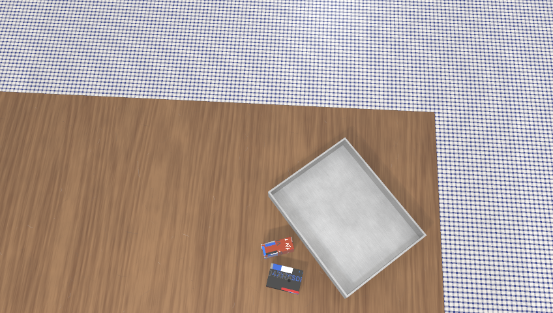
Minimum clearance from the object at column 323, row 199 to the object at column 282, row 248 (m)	0.016
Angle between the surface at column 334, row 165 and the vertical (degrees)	90
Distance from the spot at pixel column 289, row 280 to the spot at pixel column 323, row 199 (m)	0.173
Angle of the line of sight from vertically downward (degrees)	19
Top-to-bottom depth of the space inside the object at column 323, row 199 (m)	0.032
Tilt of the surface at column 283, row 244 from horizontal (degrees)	0
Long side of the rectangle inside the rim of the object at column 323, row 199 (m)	0.236
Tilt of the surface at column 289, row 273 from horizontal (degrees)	0
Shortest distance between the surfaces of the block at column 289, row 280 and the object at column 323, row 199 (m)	0.033
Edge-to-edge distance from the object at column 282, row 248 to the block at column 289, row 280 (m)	0.013
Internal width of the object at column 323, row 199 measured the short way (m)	0.183
